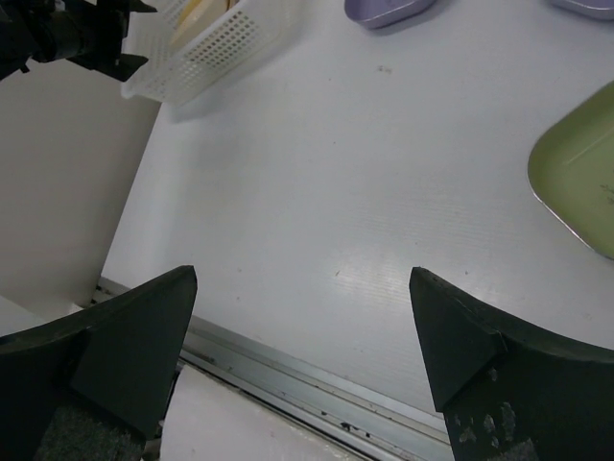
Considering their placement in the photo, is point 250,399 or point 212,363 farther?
point 212,363

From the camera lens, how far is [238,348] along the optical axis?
0.505 metres

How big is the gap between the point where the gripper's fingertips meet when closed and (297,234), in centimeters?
34.8

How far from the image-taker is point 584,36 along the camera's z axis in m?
0.364

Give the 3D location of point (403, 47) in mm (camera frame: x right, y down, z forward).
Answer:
(114, -235, 487)

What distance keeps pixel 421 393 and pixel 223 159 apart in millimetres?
469

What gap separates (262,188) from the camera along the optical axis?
56.1 cm

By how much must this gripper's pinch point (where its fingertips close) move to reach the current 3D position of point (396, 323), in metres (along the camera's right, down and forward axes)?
(0.090, 0.079, 0.240)

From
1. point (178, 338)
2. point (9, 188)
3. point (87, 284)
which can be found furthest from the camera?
point (87, 284)

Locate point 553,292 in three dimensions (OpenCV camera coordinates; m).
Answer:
(0.203, 0.055, 0.319)

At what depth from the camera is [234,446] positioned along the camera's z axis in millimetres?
450

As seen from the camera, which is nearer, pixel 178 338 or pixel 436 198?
pixel 178 338

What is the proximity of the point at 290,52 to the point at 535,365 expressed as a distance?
64.1 cm

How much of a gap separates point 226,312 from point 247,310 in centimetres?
3.9

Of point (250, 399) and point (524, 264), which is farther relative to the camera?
point (250, 399)

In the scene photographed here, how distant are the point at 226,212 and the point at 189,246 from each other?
93 mm

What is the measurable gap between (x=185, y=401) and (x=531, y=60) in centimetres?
58.9

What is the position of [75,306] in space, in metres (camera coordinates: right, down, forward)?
(-0.498, 0.163, 0.771)

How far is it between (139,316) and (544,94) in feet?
1.357

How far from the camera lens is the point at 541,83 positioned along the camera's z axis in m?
0.374

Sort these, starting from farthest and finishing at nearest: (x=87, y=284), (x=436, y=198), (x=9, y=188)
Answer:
1. (x=87, y=284)
2. (x=9, y=188)
3. (x=436, y=198)

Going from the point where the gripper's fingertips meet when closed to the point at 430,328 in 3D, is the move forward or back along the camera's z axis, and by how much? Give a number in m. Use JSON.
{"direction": "back", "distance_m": 0.028}

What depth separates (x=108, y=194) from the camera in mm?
808

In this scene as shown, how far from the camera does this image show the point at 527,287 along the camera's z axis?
1.085 feet

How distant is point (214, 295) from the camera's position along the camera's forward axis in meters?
0.556

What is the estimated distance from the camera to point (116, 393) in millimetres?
91

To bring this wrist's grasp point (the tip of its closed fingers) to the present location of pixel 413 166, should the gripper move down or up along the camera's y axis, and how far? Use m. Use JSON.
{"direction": "up", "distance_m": 0.089}
